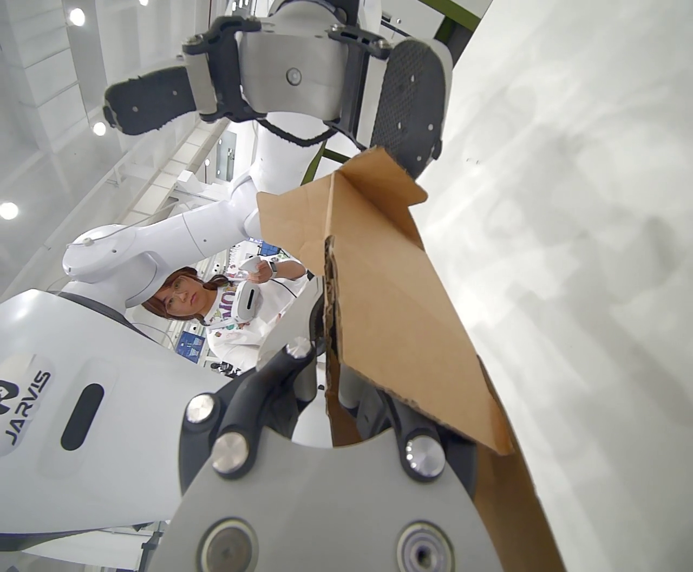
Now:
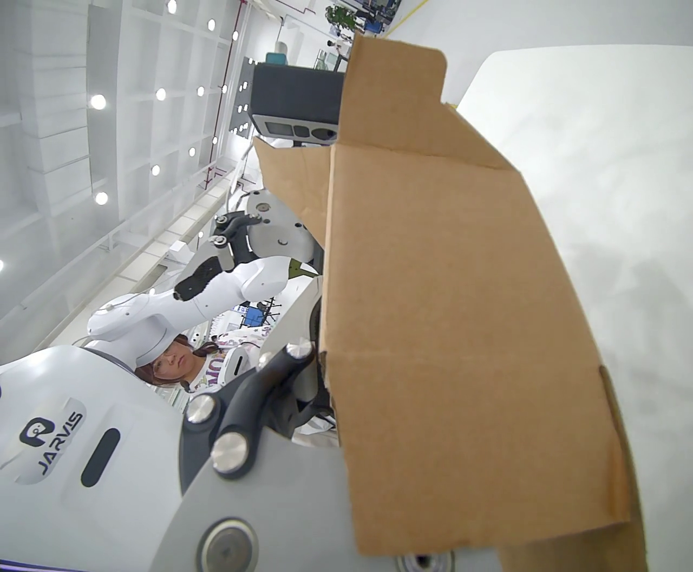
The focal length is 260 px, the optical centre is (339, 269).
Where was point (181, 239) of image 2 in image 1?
[188, 168]
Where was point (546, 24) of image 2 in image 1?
out of view
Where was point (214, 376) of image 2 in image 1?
[227, 309]
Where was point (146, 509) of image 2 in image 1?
[145, 465]
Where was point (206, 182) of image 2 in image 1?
hidden
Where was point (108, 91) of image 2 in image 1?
[86, 4]
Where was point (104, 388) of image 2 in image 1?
[76, 340]
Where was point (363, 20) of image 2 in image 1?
out of view
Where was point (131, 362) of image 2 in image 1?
[119, 305]
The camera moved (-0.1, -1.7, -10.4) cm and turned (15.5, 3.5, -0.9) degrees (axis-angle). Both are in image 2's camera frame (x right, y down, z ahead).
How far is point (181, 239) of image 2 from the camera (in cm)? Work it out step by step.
In image 1: (188, 168)
Lens distortion: small
Corrected for the turn = (188, 168) rotated by (-15.5, -3.5, 0.9) degrees = (178, 238)
Disparity in x = 178 − 181 = -3 px, too small to triangulate
Depth by eye ≈ 561.8 cm
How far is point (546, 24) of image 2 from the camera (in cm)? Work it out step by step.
In image 1: out of view, so can't triangulate
Depth by eye ≈ 105.7 cm
